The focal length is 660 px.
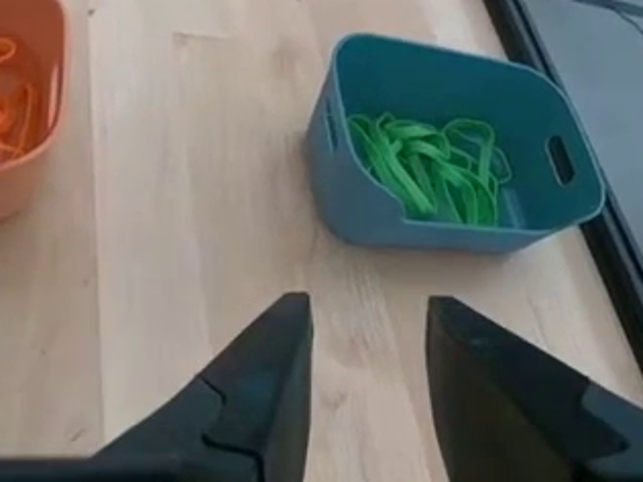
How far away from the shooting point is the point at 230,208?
32.9 cm

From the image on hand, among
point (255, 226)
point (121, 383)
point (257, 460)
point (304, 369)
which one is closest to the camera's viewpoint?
point (257, 460)

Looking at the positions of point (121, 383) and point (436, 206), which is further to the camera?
point (436, 206)

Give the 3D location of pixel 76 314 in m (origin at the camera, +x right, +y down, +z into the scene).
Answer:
(-0.102, 0.030, 0.274)

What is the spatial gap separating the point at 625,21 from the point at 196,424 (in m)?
2.700

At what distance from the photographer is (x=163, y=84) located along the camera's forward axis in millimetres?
349

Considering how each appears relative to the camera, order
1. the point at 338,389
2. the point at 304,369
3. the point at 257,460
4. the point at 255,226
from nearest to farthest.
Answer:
the point at 257,460
the point at 304,369
the point at 338,389
the point at 255,226

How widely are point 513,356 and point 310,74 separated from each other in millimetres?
336

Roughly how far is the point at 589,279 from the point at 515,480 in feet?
1.183

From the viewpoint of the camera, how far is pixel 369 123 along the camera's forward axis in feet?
1.232

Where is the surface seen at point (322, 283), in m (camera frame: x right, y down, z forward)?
(0.000, 0.021, 0.329)

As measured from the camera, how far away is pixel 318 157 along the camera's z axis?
1.123 feet

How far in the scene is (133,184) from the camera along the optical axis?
313 millimetres

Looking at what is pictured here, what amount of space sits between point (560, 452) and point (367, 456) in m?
0.243

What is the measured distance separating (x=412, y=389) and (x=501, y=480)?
247 millimetres

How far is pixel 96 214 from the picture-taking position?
29.8 cm

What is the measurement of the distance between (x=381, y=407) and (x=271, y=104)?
176mm

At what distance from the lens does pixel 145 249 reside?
0.300 metres

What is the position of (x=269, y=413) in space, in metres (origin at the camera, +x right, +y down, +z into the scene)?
(-0.005, 0.017, 0.067)

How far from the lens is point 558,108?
1.253 feet

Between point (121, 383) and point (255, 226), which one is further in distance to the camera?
point (255, 226)

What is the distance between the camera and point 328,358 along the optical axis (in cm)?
31.1

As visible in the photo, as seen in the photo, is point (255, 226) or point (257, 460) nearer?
point (257, 460)
